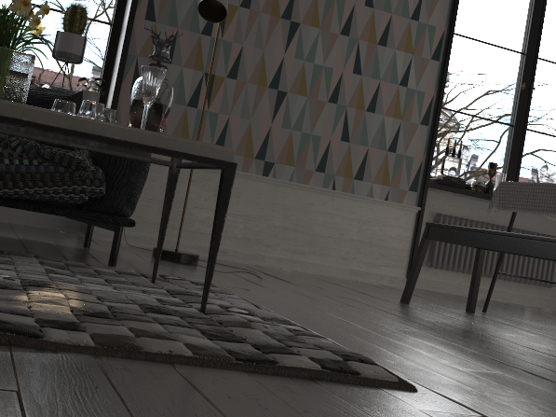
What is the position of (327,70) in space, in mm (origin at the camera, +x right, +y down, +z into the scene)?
(345, -964, 5710)

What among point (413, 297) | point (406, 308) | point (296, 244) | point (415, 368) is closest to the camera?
point (415, 368)

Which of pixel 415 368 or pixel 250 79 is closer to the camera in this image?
pixel 415 368

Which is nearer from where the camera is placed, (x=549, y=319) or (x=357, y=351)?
(x=357, y=351)

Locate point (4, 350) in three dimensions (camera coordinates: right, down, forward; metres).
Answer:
(-0.50, 0.26, 1.55)

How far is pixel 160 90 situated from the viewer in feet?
9.34

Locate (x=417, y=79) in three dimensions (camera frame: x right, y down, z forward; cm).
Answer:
(102, -94, 596)

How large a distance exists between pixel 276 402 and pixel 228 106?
162 inches

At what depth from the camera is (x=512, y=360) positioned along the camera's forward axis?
2812 millimetres

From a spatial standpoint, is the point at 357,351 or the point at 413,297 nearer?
the point at 357,351

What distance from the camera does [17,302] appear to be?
2.00 m

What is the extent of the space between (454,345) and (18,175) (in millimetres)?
1837

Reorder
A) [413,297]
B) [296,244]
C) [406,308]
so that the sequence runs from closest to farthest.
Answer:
[406,308]
[413,297]
[296,244]

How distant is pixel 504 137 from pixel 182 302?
1663 inches

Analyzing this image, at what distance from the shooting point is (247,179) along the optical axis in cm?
554

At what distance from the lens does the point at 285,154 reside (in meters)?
5.63

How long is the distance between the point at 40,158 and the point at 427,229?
6.91 ft

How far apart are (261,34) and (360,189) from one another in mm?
1300

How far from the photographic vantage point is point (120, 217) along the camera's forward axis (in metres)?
3.60

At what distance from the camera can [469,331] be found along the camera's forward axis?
3575 millimetres

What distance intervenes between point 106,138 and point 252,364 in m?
0.84

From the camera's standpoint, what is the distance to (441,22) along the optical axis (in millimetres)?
6008

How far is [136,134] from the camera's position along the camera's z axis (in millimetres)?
2322
